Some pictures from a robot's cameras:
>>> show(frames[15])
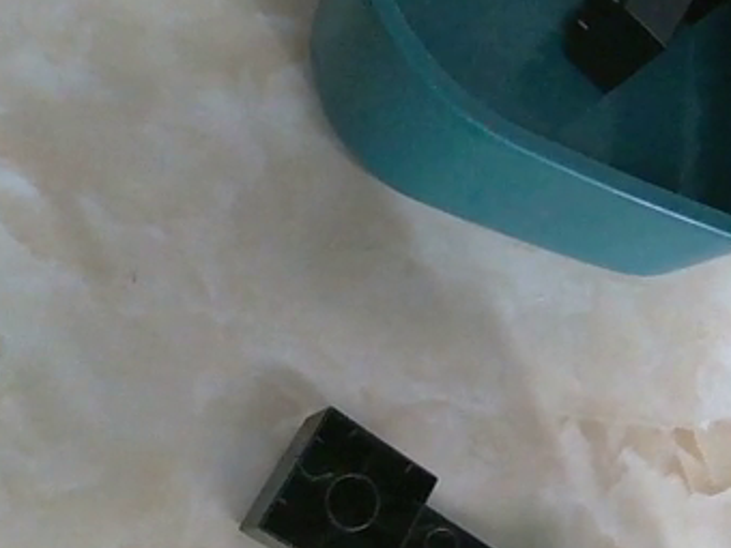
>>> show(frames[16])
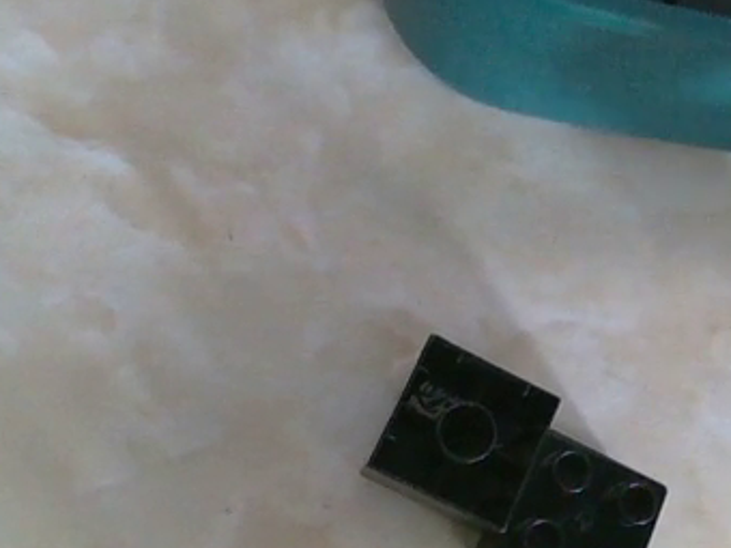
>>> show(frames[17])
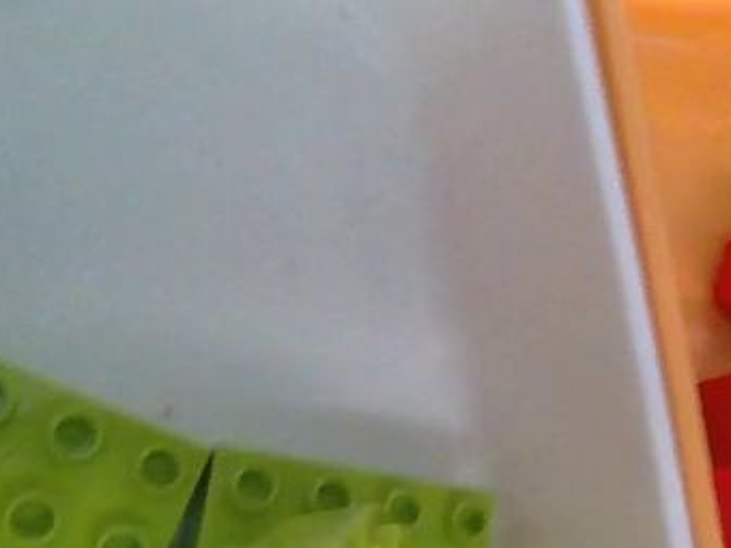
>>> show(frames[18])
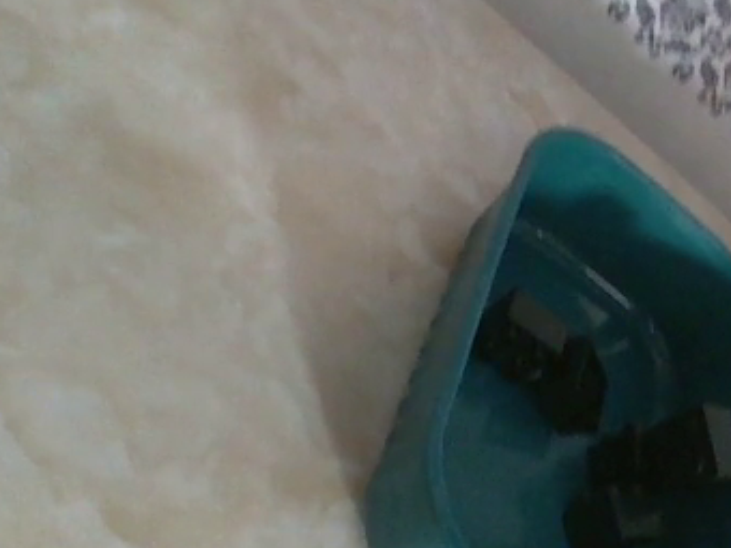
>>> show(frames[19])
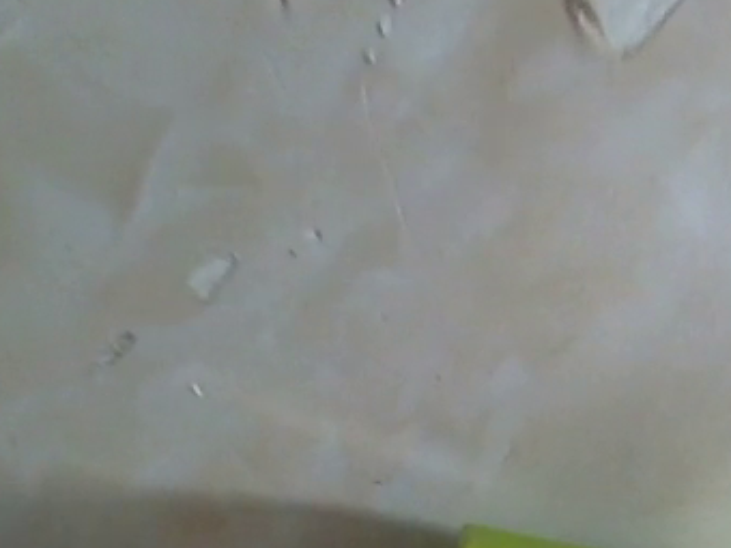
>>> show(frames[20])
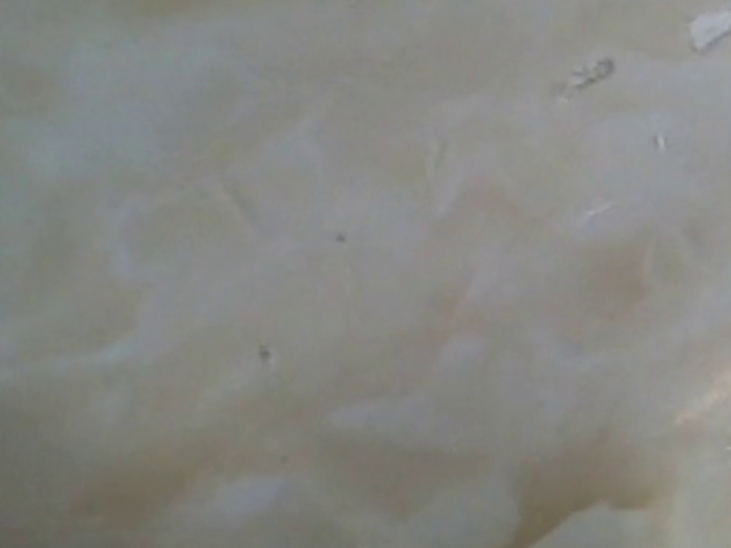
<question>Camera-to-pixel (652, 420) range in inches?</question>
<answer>4.0</answer>
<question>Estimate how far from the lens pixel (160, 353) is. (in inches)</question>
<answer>4.1</answer>
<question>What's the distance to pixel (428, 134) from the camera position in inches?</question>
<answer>4.0</answer>
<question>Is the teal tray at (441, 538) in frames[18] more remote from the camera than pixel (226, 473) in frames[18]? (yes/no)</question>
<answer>No.</answer>
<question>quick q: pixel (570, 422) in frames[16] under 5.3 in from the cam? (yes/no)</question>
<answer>No.</answer>
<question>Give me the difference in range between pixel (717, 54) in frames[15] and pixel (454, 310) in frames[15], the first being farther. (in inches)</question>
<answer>2.2</answer>
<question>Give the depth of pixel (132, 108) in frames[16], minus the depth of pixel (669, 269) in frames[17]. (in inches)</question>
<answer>2.1</answer>
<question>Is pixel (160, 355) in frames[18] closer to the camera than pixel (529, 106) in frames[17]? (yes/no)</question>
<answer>No.</answer>
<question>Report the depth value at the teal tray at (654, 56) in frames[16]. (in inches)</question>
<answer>6.9</answer>
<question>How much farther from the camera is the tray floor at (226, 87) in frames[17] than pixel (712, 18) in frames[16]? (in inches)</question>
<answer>1.9</answer>
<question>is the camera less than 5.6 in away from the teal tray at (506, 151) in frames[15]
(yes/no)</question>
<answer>No.</answer>
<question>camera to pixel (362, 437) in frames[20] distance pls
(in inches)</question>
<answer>4.1</answer>
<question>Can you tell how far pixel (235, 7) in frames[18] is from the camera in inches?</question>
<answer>16.4</answer>
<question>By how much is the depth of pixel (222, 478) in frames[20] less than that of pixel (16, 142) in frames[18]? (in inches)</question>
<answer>8.5</answer>
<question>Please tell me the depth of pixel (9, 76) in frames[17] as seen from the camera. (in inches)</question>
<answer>7.6</answer>
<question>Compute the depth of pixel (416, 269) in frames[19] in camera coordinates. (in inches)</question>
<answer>4.2</answer>
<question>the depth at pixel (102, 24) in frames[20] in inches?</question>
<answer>4.0</answer>
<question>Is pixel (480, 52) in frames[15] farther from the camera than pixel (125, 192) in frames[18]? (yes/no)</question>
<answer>No.</answer>
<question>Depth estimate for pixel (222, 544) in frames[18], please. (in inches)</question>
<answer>11.0</answer>
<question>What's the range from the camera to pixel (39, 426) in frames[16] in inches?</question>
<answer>7.5</answer>
